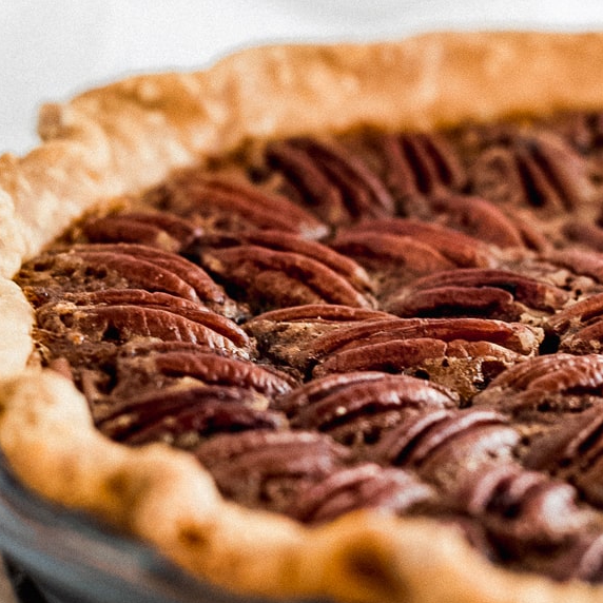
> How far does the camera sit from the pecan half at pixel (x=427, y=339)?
39.8 cm
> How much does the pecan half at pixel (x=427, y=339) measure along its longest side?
3.4 cm
